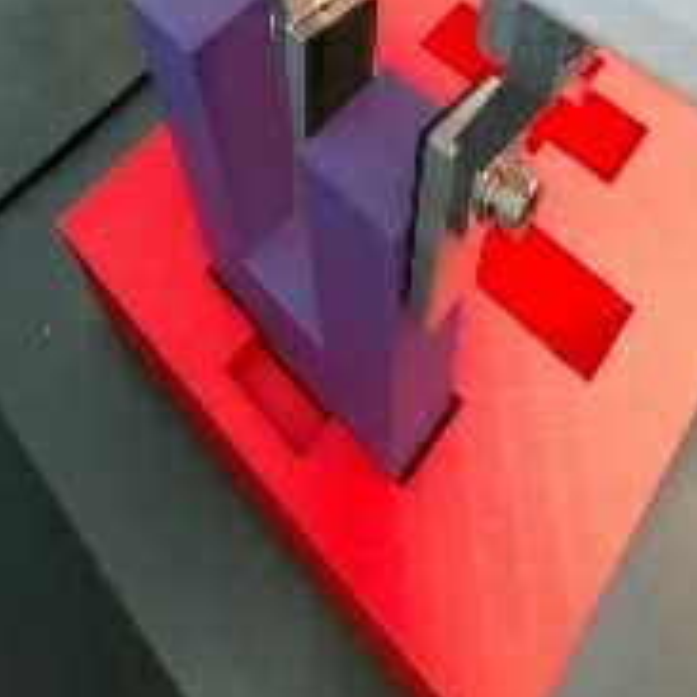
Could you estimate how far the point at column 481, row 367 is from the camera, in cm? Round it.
Somewhere near 22 centimeters.
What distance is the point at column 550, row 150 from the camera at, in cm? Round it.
Estimated at 26 centimeters.
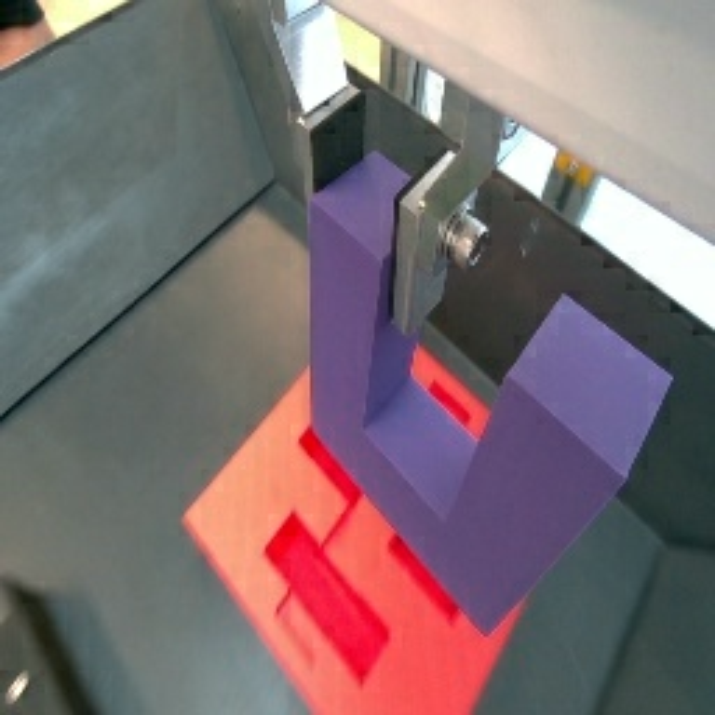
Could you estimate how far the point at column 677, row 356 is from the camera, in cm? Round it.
Somewhere near 34 centimeters.
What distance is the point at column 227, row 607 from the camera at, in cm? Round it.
Estimated at 37 centimeters.
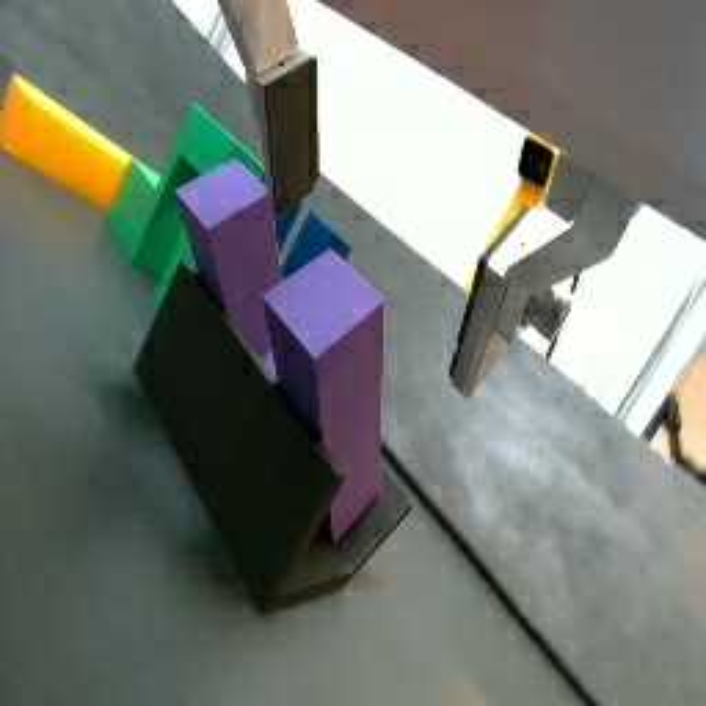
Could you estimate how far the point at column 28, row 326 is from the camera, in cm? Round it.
Somewhere near 18 centimeters.
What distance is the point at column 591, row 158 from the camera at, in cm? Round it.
Estimated at 6 centimeters.
